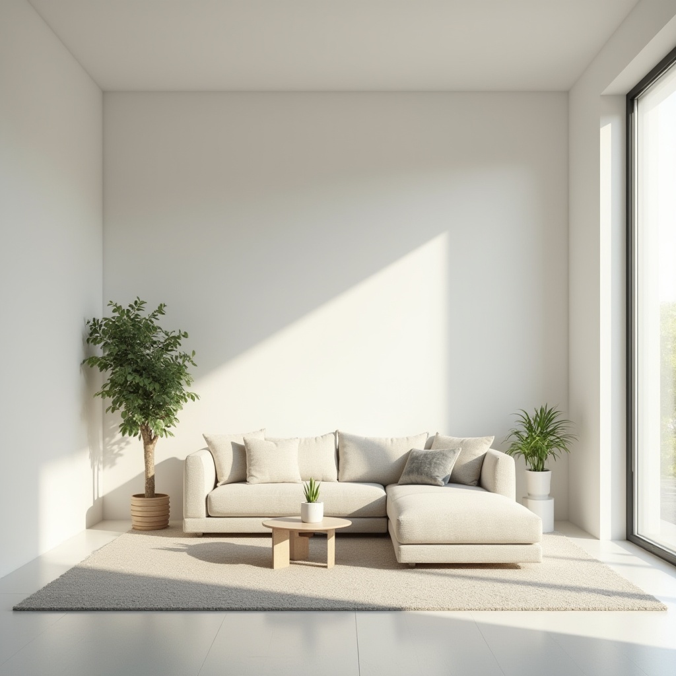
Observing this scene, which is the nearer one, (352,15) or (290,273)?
(352,15)

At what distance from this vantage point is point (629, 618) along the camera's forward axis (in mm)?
4016

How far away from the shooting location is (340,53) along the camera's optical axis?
636cm

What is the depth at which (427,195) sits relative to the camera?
23.5 feet

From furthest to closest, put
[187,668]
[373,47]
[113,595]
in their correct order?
[373,47] > [113,595] > [187,668]

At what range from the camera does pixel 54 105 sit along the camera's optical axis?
5992mm

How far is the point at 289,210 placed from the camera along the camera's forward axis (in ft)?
23.4

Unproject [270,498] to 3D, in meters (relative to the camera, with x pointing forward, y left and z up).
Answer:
(6.08, 0.55, -1.29)

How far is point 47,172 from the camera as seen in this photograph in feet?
19.1

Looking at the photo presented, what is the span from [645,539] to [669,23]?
3.74 meters

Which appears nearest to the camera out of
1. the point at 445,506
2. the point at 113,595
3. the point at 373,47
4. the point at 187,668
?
the point at 187,668

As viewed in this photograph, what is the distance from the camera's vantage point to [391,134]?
7.19 metres

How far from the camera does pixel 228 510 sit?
606 cm

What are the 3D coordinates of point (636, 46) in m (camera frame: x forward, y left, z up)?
(5.47, -2.18, 2.12)

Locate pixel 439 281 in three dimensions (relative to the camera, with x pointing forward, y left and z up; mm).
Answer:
(7137, -962, 536)

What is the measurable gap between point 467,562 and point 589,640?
1504 millimetres

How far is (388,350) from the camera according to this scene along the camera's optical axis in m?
7.11

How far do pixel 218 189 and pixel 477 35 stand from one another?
2.71m

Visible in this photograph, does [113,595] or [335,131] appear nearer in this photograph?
[113,595]

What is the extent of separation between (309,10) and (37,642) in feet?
14.9

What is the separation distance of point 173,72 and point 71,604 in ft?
15.3

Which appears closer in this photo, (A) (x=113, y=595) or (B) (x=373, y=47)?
(A) (x=113, y=595)

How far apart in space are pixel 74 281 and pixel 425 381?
326cm
